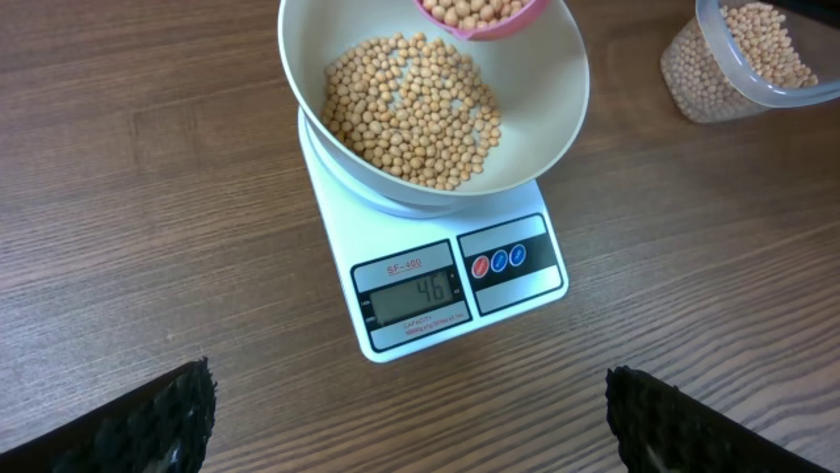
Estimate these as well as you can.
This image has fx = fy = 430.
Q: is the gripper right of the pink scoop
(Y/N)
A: N.
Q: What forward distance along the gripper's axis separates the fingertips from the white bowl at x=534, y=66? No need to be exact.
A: ~22 cm.
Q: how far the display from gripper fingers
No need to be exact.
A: ~17 cm.
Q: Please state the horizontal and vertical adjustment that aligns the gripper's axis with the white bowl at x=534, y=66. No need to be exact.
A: Right 7 cm, up 5 cm.
